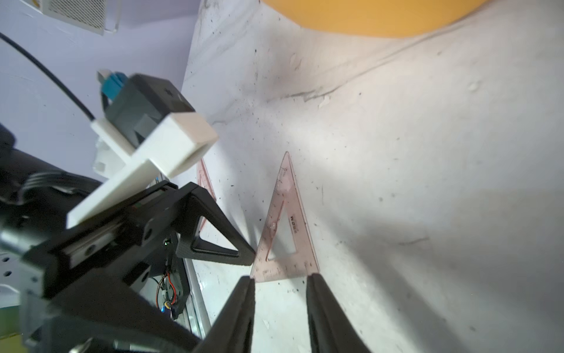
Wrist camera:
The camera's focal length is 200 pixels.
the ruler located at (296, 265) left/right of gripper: right
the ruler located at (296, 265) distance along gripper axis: 1.6 inches
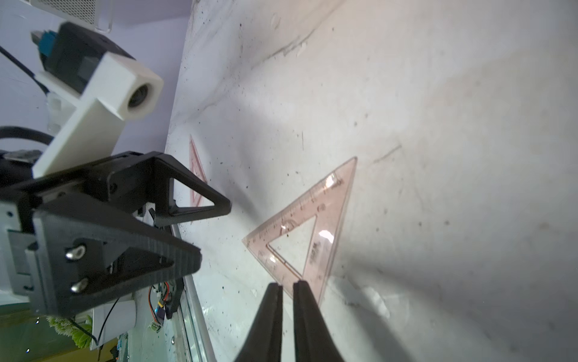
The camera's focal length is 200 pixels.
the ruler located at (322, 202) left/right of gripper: right
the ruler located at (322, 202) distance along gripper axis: 1.4 inches
